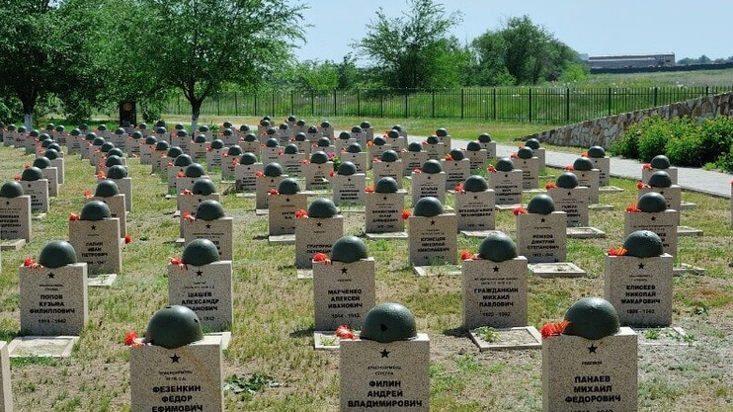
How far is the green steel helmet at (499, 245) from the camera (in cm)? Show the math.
Edges: (476, 255), (518, 255)
Actual size ≈ 41.2 cm
Apparent size = 518 - 476 = 42 px
Focal length ≈ 1180 px
Distance = focal length × actual size / apparent size = 1180 × 41.2 / 42 = 1157.5 cm
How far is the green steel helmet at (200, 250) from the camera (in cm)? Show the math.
Edges: (180, 256), (220, 256)
Actual size ≈ 39.4 cm
Apparent size = 220 - 180 = 40 px
Distance = focal length × actual size / apparent size = 1180 × 39.4 / 40 = 1162.3 cm
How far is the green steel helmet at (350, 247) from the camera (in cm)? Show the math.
Edges: (329, 255), (368, 255)
Actual size ≈ 38.8 cm
Apparent size = 368 - 329 = 39 px
Distance = focal length × actual size / apparent size = 1180 × 38.8 / 39 = 1173.9 cm
